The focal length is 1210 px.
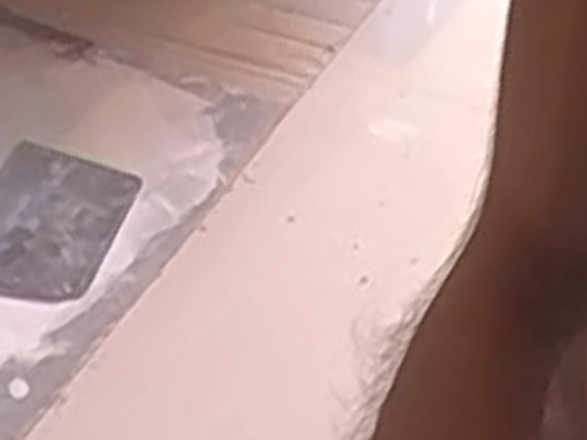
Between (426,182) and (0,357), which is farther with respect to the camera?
(426,182)

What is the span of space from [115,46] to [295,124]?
0.16 m

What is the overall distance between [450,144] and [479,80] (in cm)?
7.3

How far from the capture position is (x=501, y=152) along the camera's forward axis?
39.0 cm

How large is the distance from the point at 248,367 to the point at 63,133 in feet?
0.77

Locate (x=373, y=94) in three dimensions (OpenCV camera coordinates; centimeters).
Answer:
(5.8, -9.1, 87.6)

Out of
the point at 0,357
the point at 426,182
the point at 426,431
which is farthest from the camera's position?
the point at 426,182

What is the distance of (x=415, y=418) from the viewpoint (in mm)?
373

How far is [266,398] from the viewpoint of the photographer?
0.68 metres

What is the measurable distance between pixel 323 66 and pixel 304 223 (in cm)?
17.8

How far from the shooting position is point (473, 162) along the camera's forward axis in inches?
33.28

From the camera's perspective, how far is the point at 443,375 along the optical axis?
0.37 metres

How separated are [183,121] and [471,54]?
0.23m

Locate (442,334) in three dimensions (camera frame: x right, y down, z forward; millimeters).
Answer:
(46, 36, 380)

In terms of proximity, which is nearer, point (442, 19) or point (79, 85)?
point (79, 85)

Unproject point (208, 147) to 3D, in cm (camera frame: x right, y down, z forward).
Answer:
(-5.8, -4.9, 82.4)

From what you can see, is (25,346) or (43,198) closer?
(25,346)

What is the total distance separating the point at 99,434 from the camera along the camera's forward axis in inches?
25.53

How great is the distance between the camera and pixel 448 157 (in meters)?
0.85

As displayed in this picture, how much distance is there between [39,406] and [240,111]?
0.948 feet

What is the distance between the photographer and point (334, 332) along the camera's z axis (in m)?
0.72

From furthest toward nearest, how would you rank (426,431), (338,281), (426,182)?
1. (426,182)
2. (338,281)
3. (426,431)

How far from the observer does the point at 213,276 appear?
74.6 cm
